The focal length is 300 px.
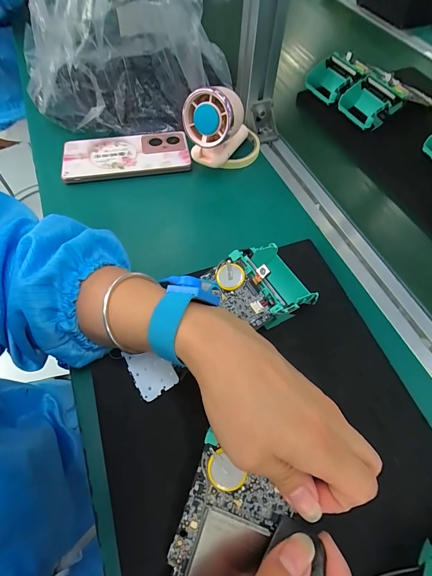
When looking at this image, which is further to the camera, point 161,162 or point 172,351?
point 161,162

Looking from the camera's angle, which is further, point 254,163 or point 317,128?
point 317,128

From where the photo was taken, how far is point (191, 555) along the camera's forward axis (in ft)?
0.596

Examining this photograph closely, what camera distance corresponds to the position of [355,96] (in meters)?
0.477

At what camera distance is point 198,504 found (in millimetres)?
188

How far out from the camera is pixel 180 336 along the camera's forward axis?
0.593 feet

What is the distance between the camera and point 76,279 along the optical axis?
21.5 cm

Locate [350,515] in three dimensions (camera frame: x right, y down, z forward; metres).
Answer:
(0.098, 0.166, 0.223)

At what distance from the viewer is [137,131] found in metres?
0.438

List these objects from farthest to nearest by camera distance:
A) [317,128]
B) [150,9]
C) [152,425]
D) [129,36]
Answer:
[317,128] > [129,36] > [150,9] > [152,425]

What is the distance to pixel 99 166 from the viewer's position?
0.393 metres

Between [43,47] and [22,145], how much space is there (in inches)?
27.13

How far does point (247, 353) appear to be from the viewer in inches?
6.96

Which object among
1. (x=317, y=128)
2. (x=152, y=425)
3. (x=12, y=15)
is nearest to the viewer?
(x=152, y=425)

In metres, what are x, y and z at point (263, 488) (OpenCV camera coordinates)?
(0.029, 0.123, 0.187)

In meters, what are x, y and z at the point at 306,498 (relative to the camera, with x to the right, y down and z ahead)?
(0.051, 0.118, 0.171)

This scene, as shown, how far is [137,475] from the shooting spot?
24.8cm

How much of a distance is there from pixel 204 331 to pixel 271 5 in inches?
15.20

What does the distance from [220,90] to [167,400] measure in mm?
326

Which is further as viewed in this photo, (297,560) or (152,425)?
(152,425)

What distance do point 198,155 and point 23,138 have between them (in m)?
0.792

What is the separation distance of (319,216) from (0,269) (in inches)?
14.05

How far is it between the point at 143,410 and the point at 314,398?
0.472 ft
